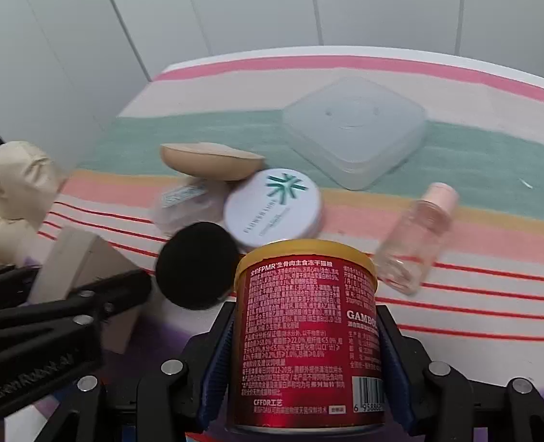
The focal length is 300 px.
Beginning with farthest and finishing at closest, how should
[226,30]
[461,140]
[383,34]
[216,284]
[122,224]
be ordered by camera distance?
[226,30]
[383,34]
[122,224]
[461,140]
[216,284]

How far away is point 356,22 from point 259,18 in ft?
1.125

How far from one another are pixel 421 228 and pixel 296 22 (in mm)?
998

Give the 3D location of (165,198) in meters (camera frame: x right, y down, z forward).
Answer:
(-0.074, -0.016, 0.198)

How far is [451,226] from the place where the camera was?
0.150 meters

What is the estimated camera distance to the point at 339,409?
6.6 cm

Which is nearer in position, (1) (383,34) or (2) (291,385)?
(2) (291,385)

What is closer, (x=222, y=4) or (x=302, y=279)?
(x=302, y=279)

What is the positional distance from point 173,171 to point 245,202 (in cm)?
9.3

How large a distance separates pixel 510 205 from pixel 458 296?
0.258 feet

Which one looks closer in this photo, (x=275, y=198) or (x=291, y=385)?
(x=291, y=385)

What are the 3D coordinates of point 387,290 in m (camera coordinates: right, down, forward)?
(0.059, 0.035, 0.140)

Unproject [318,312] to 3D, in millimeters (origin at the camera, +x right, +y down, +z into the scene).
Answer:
(13, 26, 83)

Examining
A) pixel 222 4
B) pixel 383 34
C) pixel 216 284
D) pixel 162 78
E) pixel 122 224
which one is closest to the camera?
pixel 216 284

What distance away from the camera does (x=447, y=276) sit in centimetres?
13.5

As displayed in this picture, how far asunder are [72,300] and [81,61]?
1.309 m

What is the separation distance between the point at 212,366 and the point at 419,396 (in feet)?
0.192

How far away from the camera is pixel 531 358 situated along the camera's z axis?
0.312 ft

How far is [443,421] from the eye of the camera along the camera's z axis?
4.8cm

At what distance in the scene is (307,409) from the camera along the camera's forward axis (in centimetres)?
6.6

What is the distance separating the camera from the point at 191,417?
0.199 feet

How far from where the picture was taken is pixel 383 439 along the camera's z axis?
0.325ft

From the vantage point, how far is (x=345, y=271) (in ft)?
0.301
